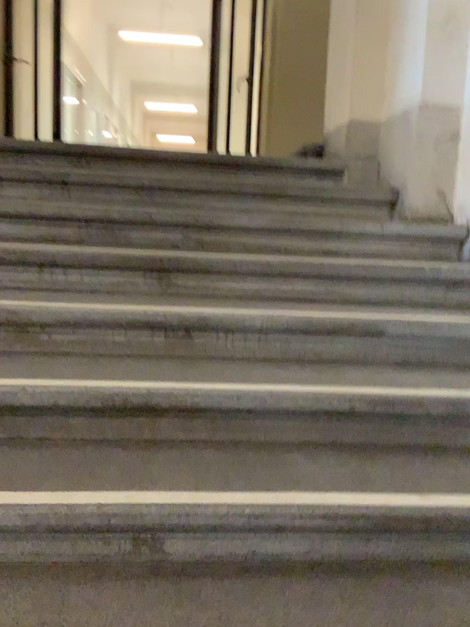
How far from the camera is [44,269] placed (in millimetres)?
2083

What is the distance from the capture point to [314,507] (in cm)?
125

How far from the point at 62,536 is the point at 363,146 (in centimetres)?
244

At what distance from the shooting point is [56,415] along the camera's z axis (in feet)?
5.02

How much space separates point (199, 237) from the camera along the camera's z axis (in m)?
2.38

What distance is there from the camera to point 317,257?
91.0 inches

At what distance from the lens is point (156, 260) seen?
86.0 inches

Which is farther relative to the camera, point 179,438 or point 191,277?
point 191,277

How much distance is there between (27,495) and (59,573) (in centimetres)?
17

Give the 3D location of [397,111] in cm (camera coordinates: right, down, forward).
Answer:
(76, -95, 287)

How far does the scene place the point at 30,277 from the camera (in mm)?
2021

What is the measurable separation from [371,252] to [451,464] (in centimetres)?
108

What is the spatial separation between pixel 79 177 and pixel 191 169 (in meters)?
0.48

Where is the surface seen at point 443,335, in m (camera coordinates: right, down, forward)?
(0.66, 0.07, 1.93)

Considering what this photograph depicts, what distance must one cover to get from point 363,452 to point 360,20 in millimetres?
2376

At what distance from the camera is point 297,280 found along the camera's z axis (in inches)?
85.3

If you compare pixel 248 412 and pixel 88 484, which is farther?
pixel 248 412

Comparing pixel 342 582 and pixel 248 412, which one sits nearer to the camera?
pixel 342 582

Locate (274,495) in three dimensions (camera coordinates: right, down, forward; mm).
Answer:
(81, 376, 1267)

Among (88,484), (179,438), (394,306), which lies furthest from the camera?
(394,306)

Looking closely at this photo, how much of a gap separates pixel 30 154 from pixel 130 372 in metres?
1.55

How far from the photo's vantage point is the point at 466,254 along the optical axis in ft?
7.80

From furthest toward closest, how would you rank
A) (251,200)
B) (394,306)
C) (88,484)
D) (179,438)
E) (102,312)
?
(251,200) > (394,306) > (102,312) > (179,438) > (88,484)
